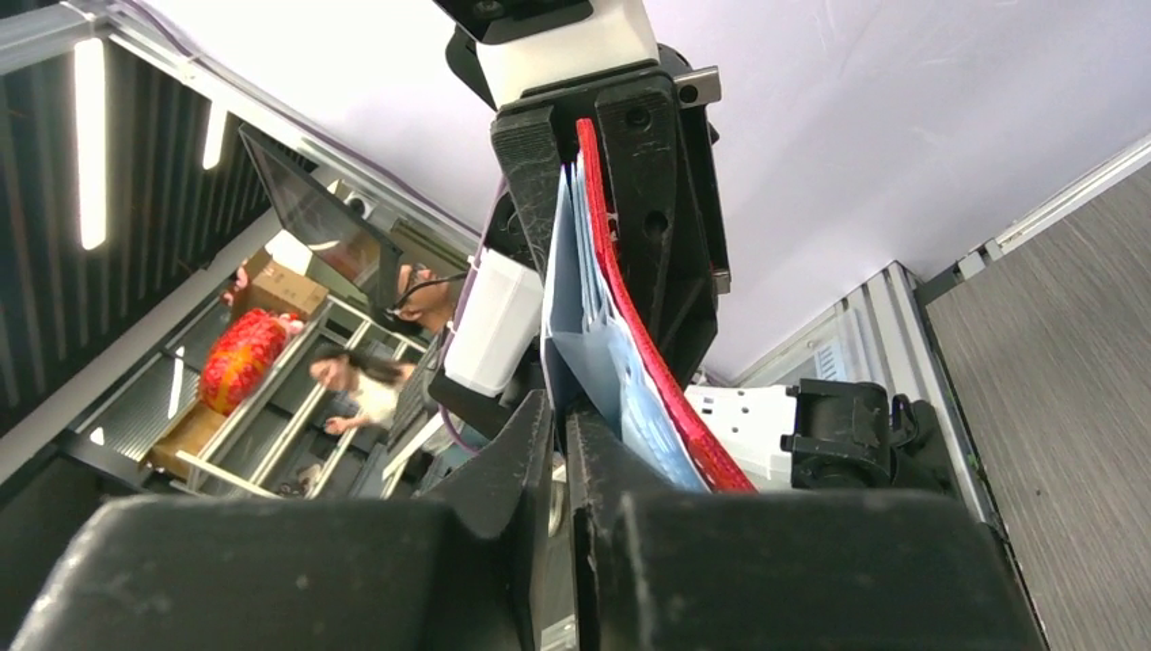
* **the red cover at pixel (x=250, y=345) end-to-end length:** 2 ft.
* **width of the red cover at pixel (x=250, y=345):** 1 ft.
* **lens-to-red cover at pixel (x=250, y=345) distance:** 12 ft.
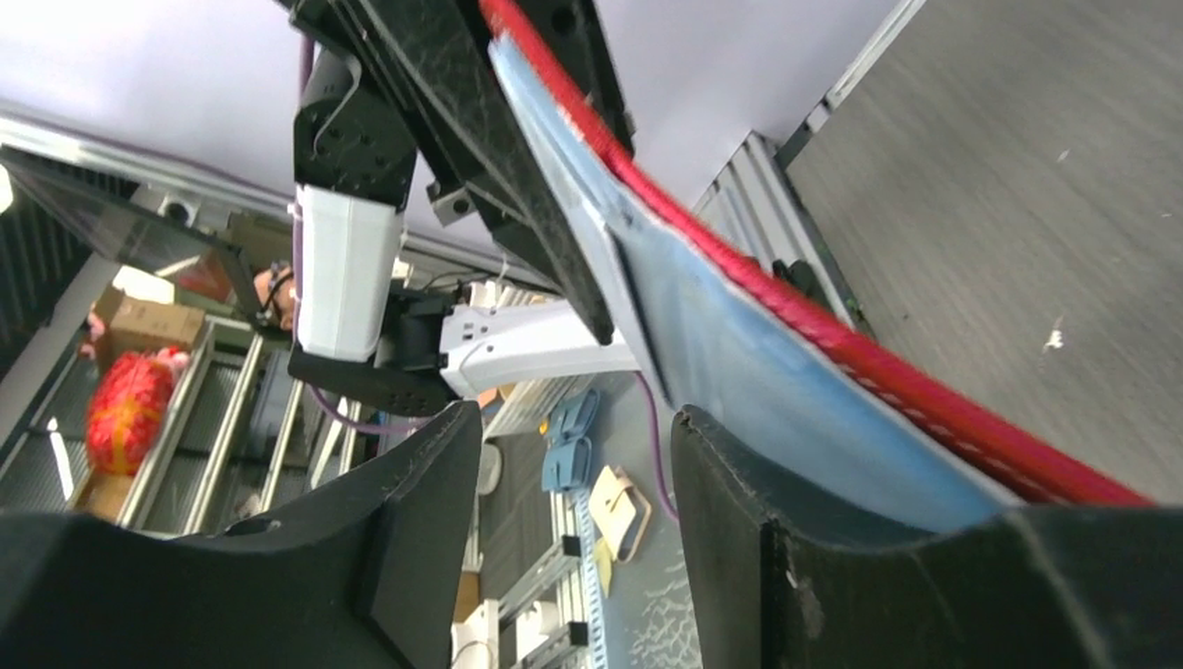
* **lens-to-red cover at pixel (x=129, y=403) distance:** 11 ft.
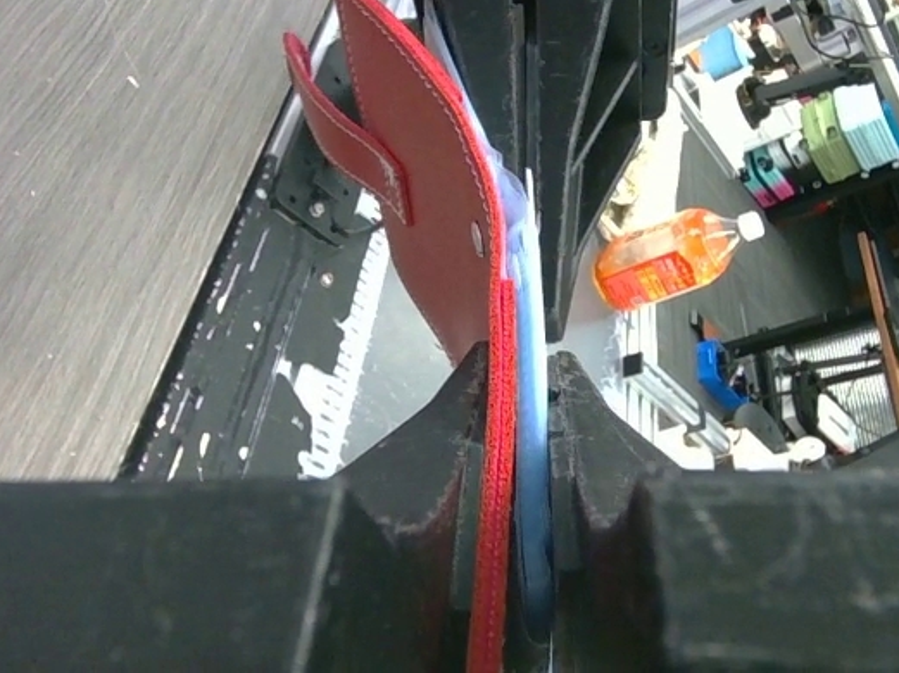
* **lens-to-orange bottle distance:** 3 ft.
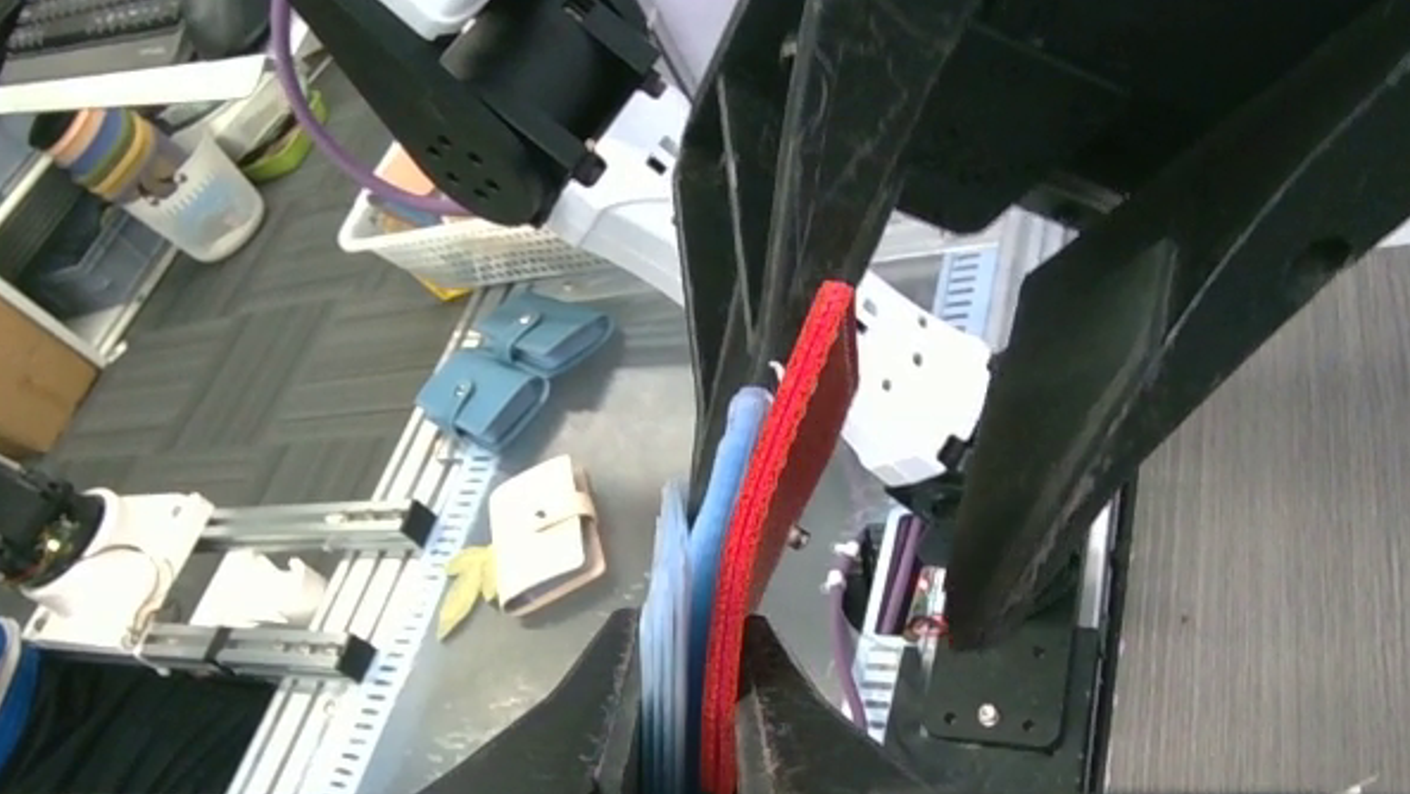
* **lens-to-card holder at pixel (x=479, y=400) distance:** 3 ft.
